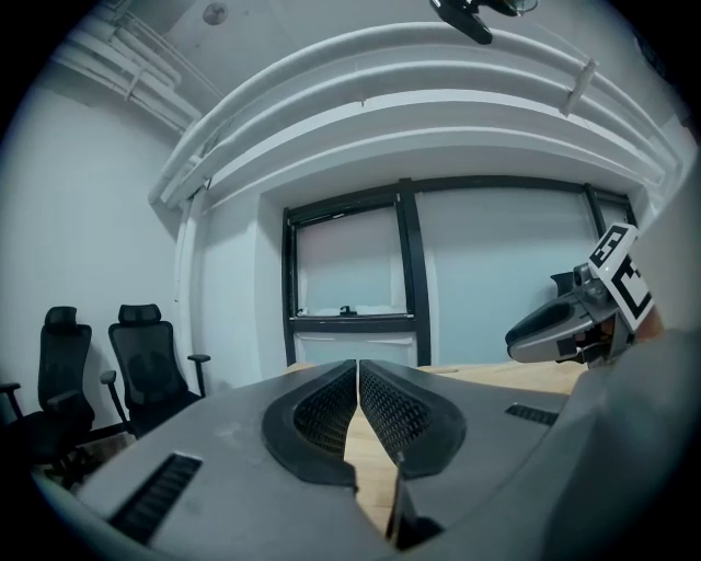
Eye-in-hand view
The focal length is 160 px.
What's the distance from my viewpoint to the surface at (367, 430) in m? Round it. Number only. 0.30
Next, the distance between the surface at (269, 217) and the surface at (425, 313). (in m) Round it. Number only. 1.14
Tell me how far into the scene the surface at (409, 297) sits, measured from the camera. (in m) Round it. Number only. 0.88
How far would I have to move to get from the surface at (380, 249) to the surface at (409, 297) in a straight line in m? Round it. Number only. 0.34
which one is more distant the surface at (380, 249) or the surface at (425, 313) surface at (380, 249)
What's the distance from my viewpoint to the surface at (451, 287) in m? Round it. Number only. 0.89
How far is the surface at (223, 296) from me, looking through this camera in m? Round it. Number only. 0.97
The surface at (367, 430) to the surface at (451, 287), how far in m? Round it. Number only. 0.86
